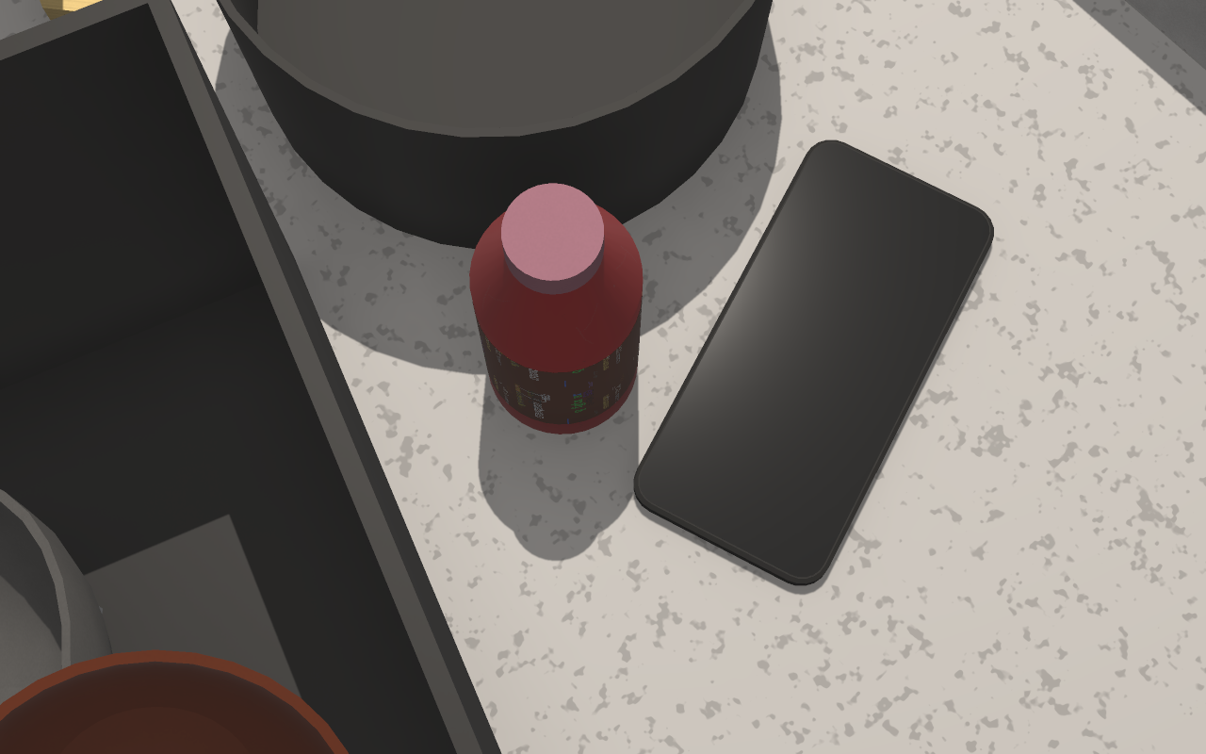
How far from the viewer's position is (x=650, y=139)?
63.6 cm

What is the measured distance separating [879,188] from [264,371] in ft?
0.762

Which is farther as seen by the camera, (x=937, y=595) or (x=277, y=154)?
(x=277, y=154)

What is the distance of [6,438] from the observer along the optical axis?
2.238 ft

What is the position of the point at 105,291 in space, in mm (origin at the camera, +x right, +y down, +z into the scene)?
(-167, -29, 646)

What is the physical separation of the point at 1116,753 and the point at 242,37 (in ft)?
1.234

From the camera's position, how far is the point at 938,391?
0.689 meters

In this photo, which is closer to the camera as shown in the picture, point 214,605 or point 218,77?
point 214,605

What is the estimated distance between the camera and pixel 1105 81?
72.1 centimetres

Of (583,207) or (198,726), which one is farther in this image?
(583,207)

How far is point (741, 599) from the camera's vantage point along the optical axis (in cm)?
67.0

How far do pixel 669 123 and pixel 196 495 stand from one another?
0.693ft

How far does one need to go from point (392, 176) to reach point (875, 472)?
197 millimetres

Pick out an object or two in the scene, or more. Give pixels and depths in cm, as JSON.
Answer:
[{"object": "phone", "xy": [814, 362], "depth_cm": 68.4}]

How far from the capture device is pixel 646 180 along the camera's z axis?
674 millimetres

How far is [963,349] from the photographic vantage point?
694 millimetres

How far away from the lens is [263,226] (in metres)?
0.473

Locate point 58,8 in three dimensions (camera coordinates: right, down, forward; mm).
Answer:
(-201, -136, 711)
